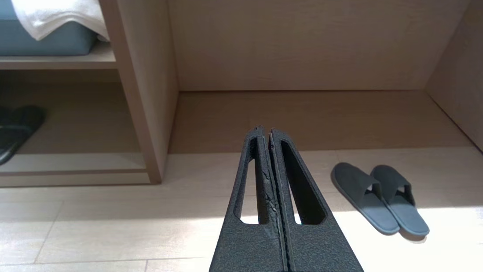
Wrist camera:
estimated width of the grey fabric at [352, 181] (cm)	10.5
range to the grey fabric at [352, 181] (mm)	903
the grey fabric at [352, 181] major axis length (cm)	26.1
